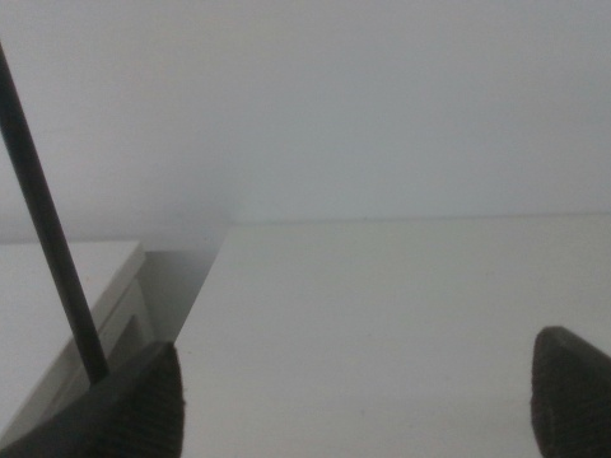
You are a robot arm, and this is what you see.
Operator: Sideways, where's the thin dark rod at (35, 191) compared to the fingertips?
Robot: 23 centimeters left, approximately.
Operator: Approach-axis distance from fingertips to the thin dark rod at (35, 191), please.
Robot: Around 30 centimeters to go.
